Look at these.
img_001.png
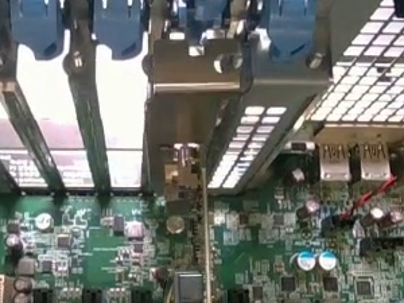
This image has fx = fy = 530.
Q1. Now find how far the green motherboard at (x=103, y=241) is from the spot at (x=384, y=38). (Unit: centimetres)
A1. 13.6

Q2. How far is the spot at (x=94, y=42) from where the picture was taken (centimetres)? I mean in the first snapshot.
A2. 13.6

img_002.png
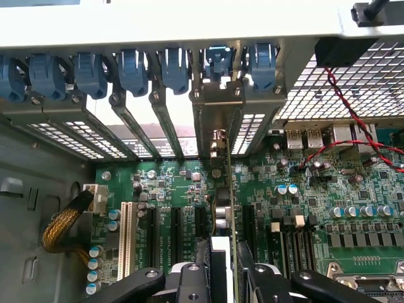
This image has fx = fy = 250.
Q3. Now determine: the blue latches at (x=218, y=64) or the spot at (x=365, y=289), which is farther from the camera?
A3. spot at (x=365, y=289)

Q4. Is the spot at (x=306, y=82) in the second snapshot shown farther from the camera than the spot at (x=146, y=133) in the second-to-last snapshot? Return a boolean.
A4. false

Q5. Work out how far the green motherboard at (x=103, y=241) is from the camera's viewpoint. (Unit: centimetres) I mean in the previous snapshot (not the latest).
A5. 22.8

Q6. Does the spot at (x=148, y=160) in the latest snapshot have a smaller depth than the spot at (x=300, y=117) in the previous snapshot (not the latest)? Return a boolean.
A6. false

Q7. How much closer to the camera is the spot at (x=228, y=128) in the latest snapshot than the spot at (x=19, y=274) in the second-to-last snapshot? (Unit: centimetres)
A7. 6.3

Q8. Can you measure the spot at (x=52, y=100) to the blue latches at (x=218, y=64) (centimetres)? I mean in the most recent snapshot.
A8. 8.5

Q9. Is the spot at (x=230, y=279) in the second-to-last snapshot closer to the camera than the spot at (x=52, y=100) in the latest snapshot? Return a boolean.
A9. false

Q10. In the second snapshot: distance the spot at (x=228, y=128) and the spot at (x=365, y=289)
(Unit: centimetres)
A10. 17.3

